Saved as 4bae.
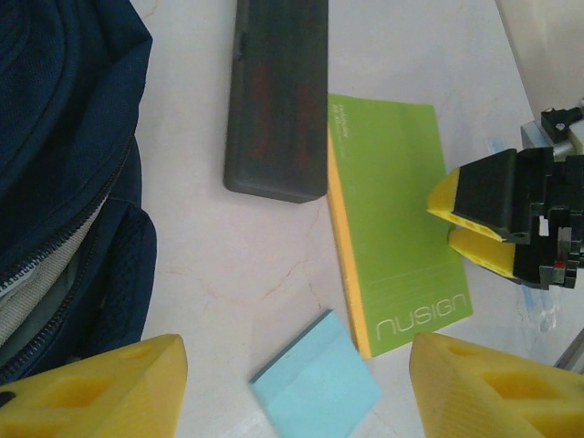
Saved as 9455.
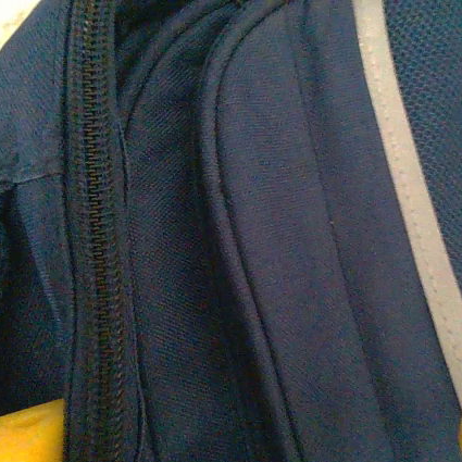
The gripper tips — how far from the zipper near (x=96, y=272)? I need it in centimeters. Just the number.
4.9
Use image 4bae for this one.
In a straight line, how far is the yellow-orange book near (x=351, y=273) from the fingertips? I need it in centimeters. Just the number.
18.7
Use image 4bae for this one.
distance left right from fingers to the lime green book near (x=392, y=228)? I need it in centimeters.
right: 8.2
